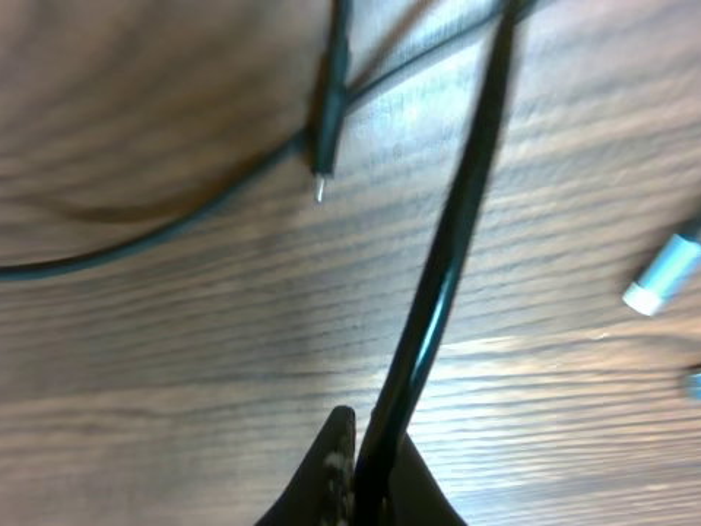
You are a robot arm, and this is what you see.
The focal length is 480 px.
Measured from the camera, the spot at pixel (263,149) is 13.9cm away.
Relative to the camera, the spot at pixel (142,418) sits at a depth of 17.1cm.
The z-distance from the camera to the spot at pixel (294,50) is 13.0cm.
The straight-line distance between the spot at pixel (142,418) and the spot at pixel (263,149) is 10.6cm.
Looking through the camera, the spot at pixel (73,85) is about 13.1cm away.
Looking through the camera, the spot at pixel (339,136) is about 13.9cm away.
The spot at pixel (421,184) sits 14.5cm from the camera.
